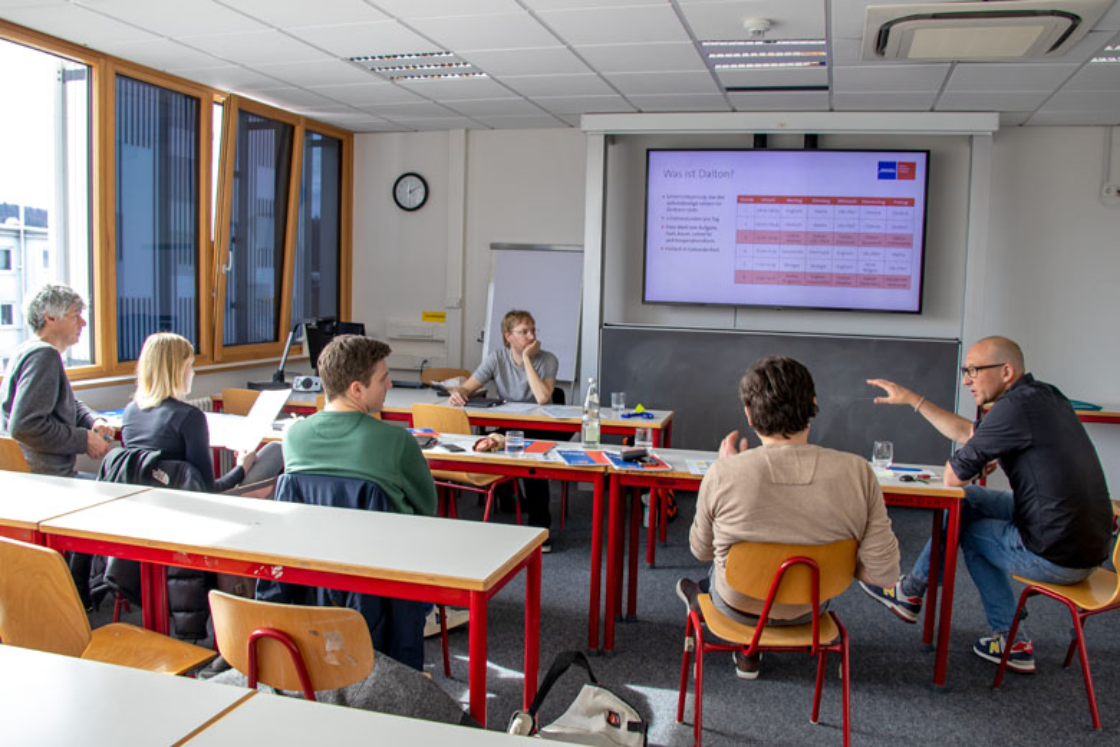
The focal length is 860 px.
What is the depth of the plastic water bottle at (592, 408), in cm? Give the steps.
Edge pixels: (591, 378), (591, 446)
True span ≈ 33.3 cm
Span in pixels = 446 - 378 = 68 px
Depth = focal length * true span / span in pixels = 860 * 33.3 / 68 = 421.1 cm
